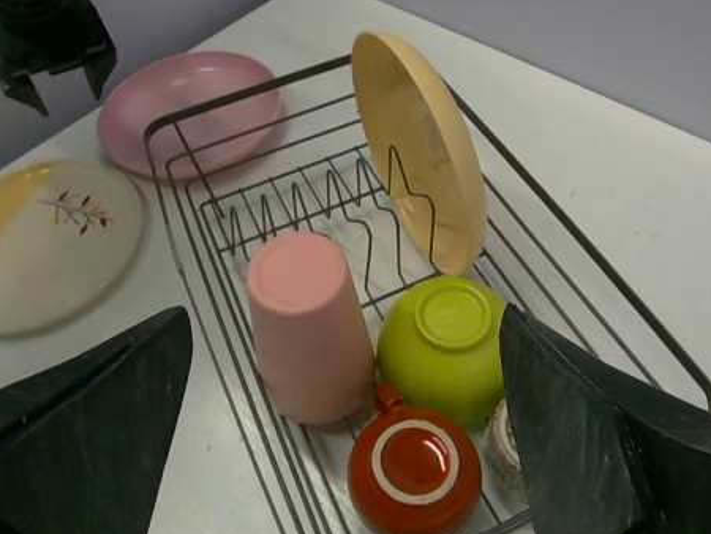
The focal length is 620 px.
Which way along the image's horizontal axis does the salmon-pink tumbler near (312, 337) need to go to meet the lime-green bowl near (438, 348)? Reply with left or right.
Right
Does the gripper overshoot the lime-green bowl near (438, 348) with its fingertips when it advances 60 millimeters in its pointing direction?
No
